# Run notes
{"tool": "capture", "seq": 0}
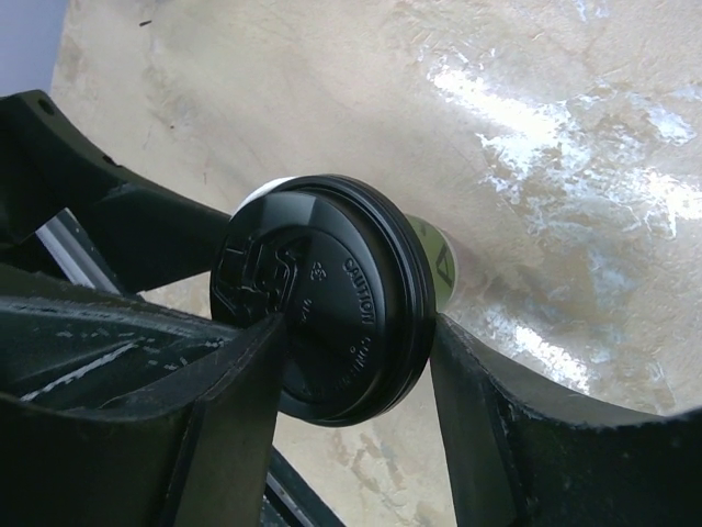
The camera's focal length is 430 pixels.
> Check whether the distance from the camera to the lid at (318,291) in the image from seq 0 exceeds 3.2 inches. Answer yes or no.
yes
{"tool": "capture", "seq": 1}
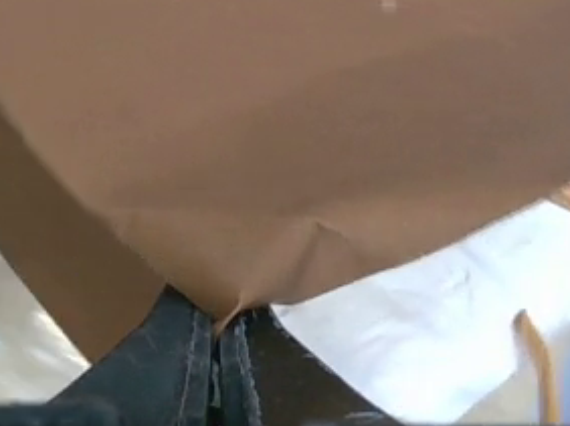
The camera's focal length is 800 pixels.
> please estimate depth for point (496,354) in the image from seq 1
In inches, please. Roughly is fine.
25 inches
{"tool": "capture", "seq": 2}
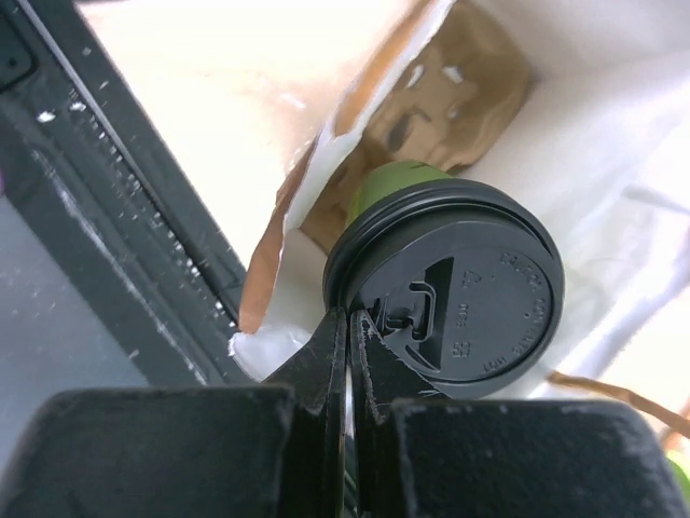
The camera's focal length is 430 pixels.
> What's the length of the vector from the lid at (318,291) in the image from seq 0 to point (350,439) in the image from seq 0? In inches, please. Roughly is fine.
7 inches
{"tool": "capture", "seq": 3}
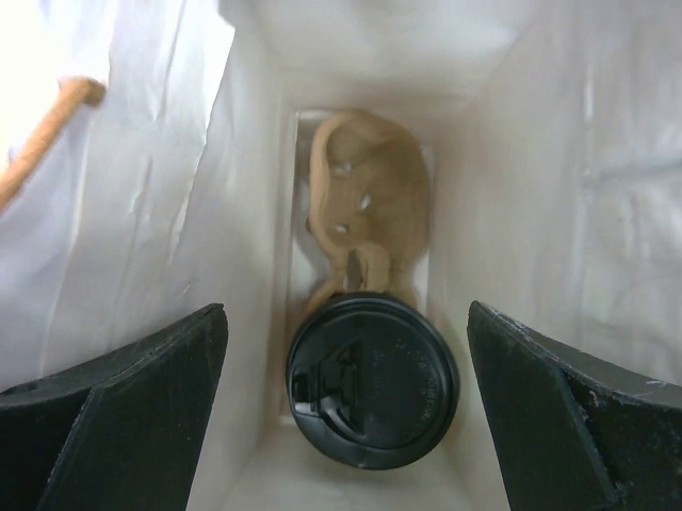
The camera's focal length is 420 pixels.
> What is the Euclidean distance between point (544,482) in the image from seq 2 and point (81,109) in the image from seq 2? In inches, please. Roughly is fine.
17 inches
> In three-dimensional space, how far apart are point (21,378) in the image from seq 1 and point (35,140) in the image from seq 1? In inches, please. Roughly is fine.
13 inches
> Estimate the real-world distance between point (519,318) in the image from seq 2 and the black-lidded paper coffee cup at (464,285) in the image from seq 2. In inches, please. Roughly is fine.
1 inch
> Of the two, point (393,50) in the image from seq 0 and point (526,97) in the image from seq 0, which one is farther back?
point (393,50) in the image from seq 0
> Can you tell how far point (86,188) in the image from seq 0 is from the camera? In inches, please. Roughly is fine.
8 inches
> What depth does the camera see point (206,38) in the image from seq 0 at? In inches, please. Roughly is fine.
13 inches
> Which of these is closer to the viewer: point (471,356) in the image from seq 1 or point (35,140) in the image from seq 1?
point (35,140) in the image from seq 1
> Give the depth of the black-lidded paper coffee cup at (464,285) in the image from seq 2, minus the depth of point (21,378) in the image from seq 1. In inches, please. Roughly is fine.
-12 inches
